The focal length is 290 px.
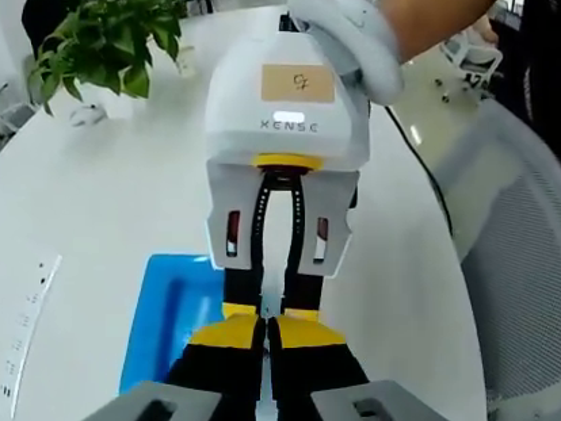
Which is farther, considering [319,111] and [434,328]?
[434,328]

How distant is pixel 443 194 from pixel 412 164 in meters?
0.072

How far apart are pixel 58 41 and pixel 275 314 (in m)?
0.745

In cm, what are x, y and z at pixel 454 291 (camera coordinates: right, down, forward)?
(21.0, 10.2, 28.8)

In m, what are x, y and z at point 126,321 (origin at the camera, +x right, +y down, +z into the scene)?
(-0.181, 0.139, 0.289)

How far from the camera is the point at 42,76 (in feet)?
1.306

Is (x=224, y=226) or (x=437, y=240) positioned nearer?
(x=224, y=226)

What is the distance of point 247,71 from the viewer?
92 millimetres

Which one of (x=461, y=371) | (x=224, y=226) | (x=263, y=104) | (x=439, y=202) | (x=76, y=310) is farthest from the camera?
(x=439, y=202)

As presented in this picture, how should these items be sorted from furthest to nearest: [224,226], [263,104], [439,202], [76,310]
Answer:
[439,202], [76,310], [224,226], [263,104]

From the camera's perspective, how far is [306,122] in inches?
3.57

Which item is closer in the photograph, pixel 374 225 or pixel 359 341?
pixel 359 341

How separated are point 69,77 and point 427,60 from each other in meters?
3.145

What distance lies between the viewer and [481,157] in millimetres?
332

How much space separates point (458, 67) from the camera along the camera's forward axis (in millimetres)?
1587

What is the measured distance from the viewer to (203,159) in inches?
18.44

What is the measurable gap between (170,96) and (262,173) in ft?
2.028

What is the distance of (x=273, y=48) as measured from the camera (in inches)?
3.72

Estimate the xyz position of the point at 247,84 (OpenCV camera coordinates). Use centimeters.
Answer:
(-1.1, -4.3, 9.1)

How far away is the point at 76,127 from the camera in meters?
0.602

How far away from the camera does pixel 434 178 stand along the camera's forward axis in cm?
40.7

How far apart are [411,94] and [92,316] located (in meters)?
2.380

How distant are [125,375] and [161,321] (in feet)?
0.283
